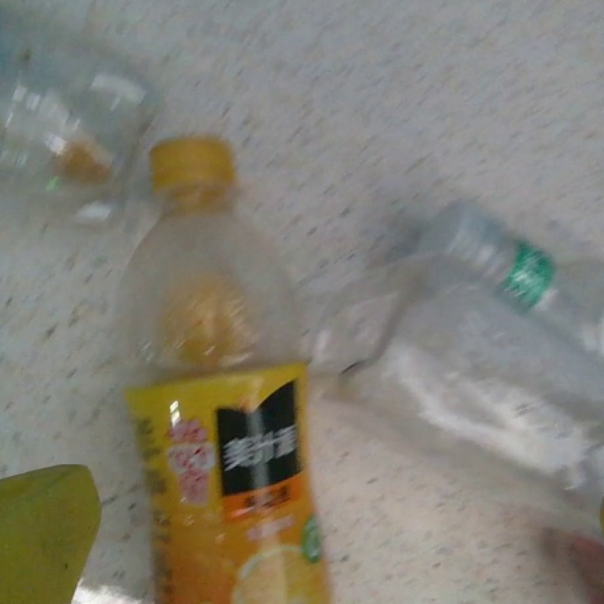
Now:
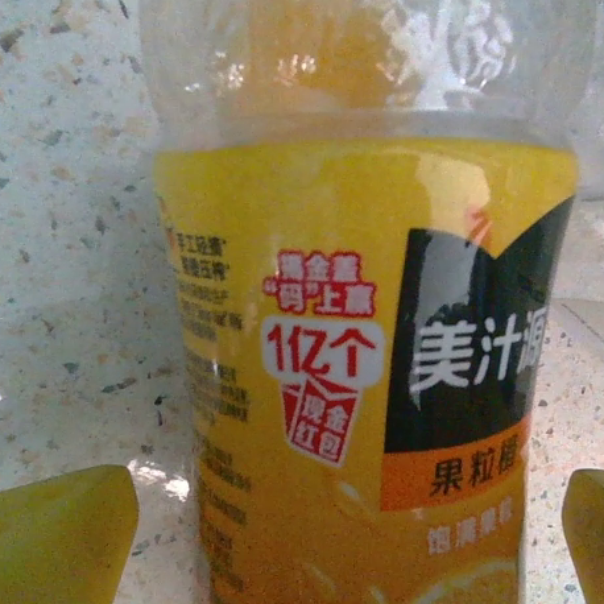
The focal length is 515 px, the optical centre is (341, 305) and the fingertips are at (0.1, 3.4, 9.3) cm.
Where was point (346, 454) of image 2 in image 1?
[206, 500]
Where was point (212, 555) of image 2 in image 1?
[158, 563]
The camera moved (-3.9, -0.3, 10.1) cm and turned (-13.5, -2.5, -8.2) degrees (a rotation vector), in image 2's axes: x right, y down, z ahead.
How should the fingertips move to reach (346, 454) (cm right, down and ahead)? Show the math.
Same point in image 1: (206, 500)
Lens distortion: small
With the camera's turn undone = (206, 500) rotated by (13.5, 2.5, 8.2) degrees = (220, 352)
Shift in x = 220 - 346 = -126 px
Pixels from centre = 220 - 341 = -121 px
Depth = (focal length * move right - pixels from centre * move ahead) / shift = (515 * (-3.9) - (-121) * 10.1) / (-126) = (-2008.5 - (-1222.1)) / (-126) = -786.4 / (-126) = 6.2 cm
Right of the camera = (x - centre x) * depth / focal length = (346 - 341) * 6.2 / 515 = 0.1 cm
Down from the camera = (y - centre y) * depth / focal length = (454 - 305) * 6.2 / 515 = 1.8 cm
From the fingertips = (right, down, depth) - fingertips = (0.1, 1.8, 6.2) - (0.1, 3.4, 9.3) = (0.0, -1.6, -3.1) cm
Between the fingers? no
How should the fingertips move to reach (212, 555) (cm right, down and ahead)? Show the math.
Same point in image 1: (158, 563)
Lens distortion: small
With the camera's turn undone = (158, 563) rotated by (13.5, 2.5, 8.2) degrees = (172, 399)
Shift in y = 399 - 555 = -156 px
Pixels from centre = 399 - 305 = 94 px
Depth = (focal length * move down - pixels from centre * move ahead) / shift = (515 * (-0.3) - 94 * 10.1) / (-156) = (-154.5 - 949.4) / (-156) = -1103.9 / (-156) = 7.1 cm
Right of the camera = (x - centre x) * depth / focal length = (212 - 341) * 7.1 / 515 = -1.8 cm
Down from the camera = (y - centre y) * depth / focal length = (555 - 305) * 7.1 / 515 = 3.4 cm
From the fingertips = (right, down, depth) - fingertips = (-1.8, 3.4, 7.1) - (0.1, 3.4, 9.3) = (-1.9, 0.0, -2.2) cm
Between the fingers? maybe
